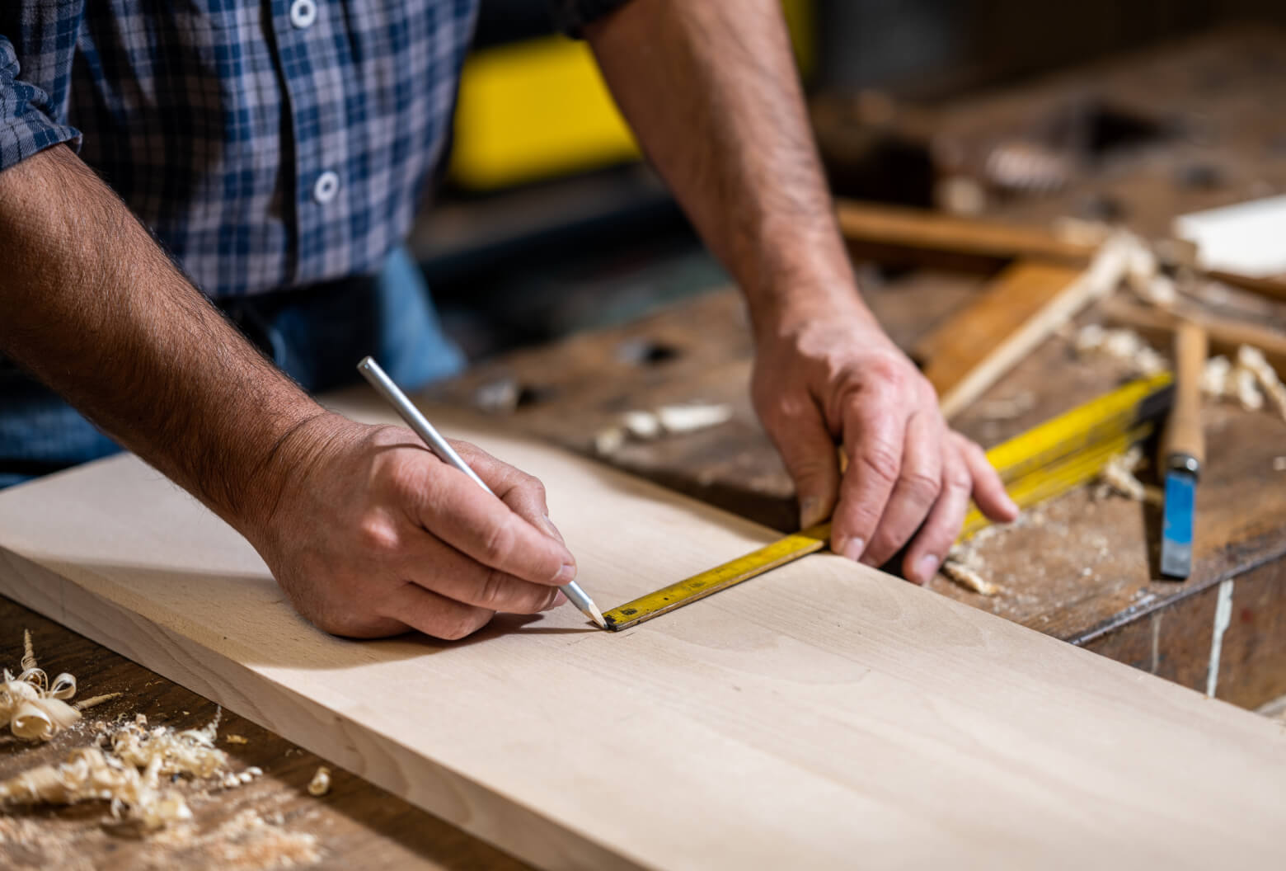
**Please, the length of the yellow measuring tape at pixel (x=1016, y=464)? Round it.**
14 inches

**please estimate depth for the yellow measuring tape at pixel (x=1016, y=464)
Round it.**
44 inches

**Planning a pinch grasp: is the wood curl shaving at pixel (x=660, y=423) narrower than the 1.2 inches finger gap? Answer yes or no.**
Yes

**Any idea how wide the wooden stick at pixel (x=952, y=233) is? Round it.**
1 inch

